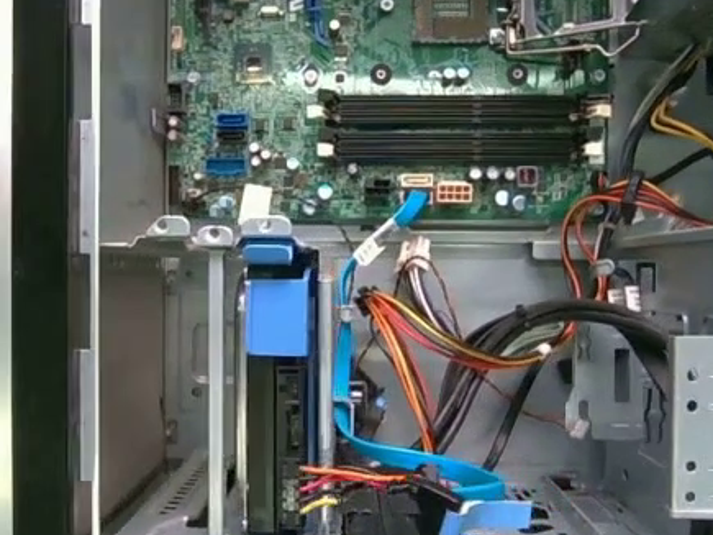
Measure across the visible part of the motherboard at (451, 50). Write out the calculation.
Actual size: about 24.2 cm
Edge pixels: (171, 50), (612, 50)
Apparent size = 612 - 171 = 441 px
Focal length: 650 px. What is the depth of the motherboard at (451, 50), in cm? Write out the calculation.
Distance = focal length * actual size / apparent size = 650 * 24.2 / 441 = 35.7 cm
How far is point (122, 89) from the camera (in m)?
0.308
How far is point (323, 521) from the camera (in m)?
0.230
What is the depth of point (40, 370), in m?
0.212
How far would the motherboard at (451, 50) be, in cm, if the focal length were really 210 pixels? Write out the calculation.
Distance = focal length * actual size / apparent size = 210 * 24.2 / 441 = 11.5 cm
